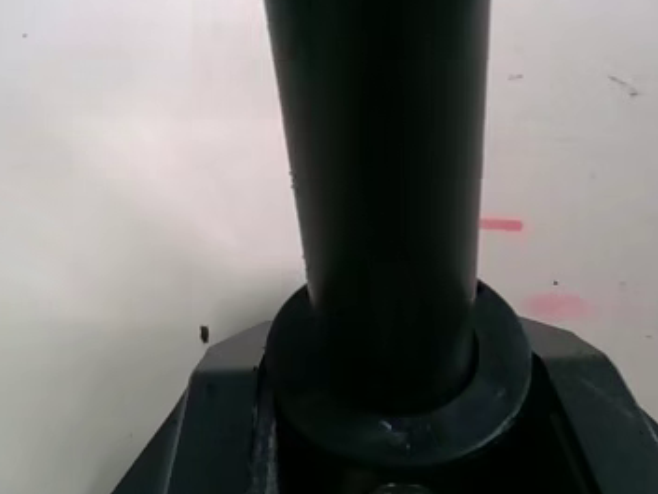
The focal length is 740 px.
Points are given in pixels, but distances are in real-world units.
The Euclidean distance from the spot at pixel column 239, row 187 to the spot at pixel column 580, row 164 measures 6.3 centimetres.
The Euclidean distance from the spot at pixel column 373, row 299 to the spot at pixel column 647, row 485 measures 2.8 centimetres.
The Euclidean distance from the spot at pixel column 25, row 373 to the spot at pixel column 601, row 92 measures 12.0 centimetres.
